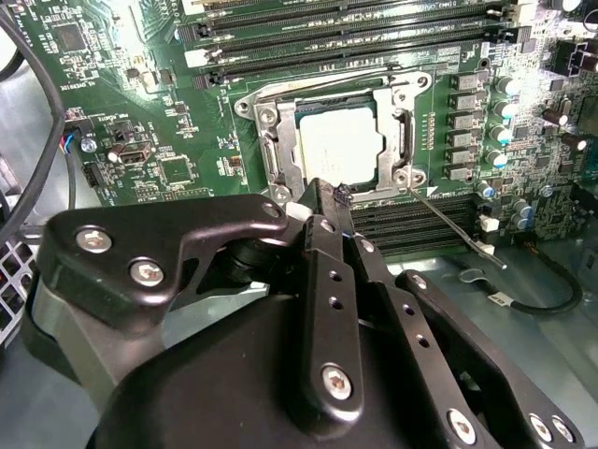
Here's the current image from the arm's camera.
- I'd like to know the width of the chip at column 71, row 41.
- 0.012 metres
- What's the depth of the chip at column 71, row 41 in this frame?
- 0.174 metres
